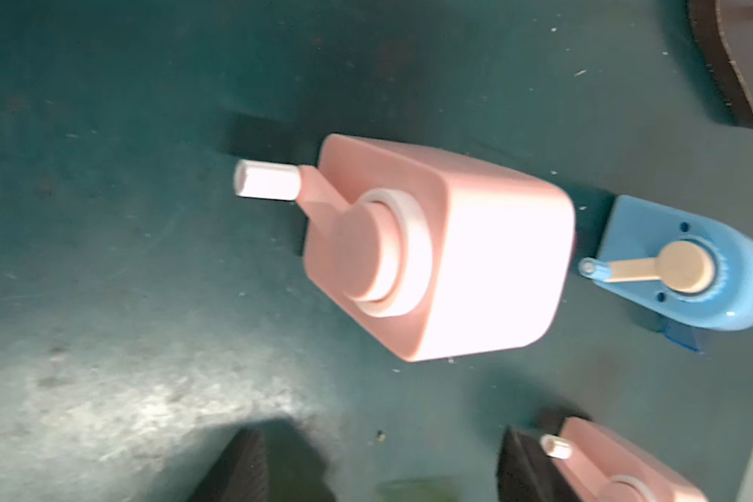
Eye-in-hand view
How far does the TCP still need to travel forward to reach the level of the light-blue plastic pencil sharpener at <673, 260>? 16.7 cm.
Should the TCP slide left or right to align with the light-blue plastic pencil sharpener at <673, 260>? Right.
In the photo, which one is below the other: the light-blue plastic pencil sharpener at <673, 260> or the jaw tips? The jaw tips.
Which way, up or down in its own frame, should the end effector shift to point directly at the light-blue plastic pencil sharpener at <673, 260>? Down.
